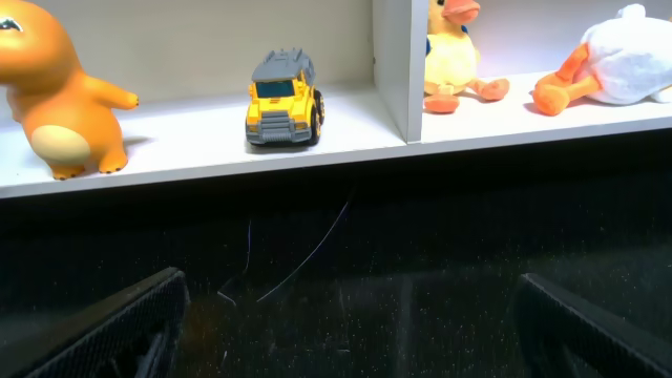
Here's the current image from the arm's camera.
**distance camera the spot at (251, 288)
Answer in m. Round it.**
0.30

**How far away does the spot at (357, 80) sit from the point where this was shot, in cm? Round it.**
46

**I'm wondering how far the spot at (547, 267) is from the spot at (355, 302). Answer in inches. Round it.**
7

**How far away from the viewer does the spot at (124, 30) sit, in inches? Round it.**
16

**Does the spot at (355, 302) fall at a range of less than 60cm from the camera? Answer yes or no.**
yes

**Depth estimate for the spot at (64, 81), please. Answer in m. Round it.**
0.26

